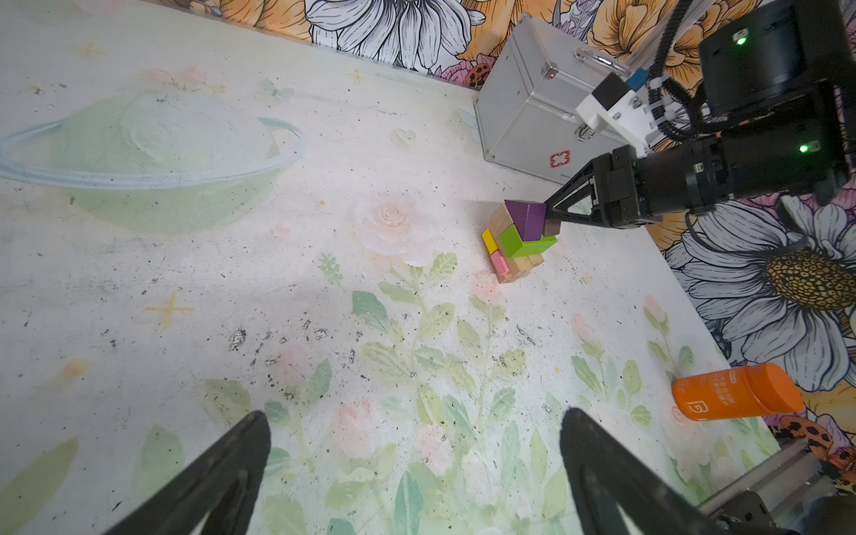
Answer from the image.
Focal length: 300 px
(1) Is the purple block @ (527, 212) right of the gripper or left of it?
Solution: right
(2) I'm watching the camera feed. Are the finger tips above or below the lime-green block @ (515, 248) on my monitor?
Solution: below
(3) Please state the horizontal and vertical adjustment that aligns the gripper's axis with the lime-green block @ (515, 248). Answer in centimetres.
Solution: right 12.0 cm, down 6.3 cm
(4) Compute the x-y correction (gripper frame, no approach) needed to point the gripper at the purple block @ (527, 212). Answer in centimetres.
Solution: right 13.1 cm, down 2.4 cm
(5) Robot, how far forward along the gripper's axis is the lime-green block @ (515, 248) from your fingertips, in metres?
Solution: 0.262 m
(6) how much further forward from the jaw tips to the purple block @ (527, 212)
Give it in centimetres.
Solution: 26.8 cm
